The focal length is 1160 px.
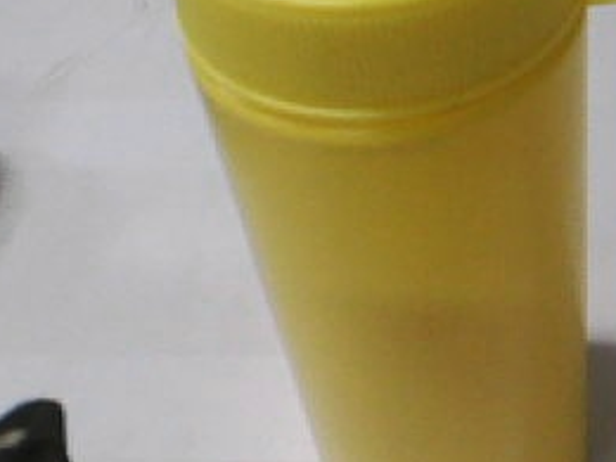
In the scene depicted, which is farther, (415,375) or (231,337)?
(231,337)

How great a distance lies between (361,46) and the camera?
14.7 cm

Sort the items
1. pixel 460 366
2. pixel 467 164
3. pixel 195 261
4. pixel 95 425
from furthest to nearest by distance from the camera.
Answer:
pixel 195 261 → pixel 95 425 → pixel 460 366 → pixel 467 164

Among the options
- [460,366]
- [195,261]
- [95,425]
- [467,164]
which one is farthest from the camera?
[195,261]

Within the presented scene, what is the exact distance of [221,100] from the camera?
0.168m

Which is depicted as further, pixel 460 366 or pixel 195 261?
pixel 195 261

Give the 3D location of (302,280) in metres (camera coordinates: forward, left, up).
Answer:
(0.194, 0.001, -0.008)

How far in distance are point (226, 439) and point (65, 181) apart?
0.111m

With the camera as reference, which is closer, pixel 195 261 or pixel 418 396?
pixel 418 396

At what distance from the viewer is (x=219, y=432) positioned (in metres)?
0.302

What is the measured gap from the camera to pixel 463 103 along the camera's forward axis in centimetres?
15.6

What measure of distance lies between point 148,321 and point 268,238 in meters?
0.146

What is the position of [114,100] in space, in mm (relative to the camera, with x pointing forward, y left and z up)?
(390, 62, 43)

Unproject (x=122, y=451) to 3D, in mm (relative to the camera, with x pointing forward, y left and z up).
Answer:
(304, 45, -54)

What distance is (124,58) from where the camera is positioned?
15.90 inches

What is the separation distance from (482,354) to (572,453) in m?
0.066

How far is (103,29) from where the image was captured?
1.361ft

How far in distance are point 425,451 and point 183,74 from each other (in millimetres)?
202

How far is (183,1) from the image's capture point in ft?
0.526

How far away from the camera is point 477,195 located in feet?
0.559

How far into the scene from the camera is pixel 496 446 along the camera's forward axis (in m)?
0.229

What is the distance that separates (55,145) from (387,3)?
0.254m

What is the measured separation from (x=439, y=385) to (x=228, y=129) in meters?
0.066
